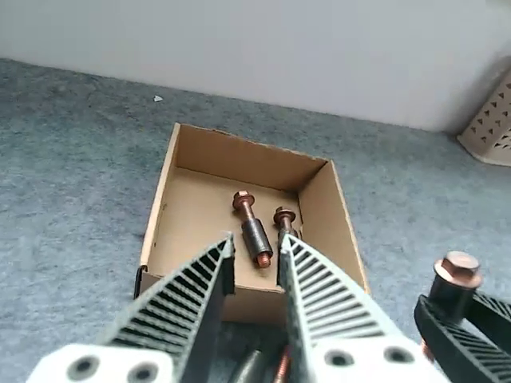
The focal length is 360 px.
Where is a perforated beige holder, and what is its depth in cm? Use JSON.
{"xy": [487, 136], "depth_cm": 57.2}
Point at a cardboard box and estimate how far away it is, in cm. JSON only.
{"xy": [210, 163], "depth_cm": 35.1}
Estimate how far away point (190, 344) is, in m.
0.083
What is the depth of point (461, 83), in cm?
55.0
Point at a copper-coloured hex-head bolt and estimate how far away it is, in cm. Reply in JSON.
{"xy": [243, 199], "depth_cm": 32.6}
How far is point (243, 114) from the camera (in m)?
0.464
